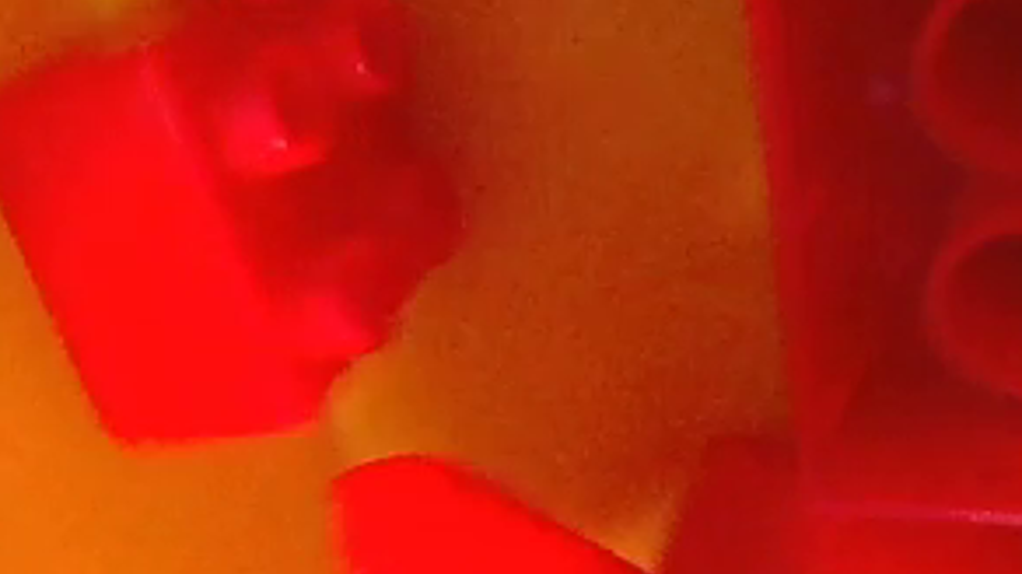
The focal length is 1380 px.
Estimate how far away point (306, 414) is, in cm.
11.2
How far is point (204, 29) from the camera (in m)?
0.10
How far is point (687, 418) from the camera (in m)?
0.13
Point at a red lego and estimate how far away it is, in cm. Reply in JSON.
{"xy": [225, 204], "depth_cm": 10.5}
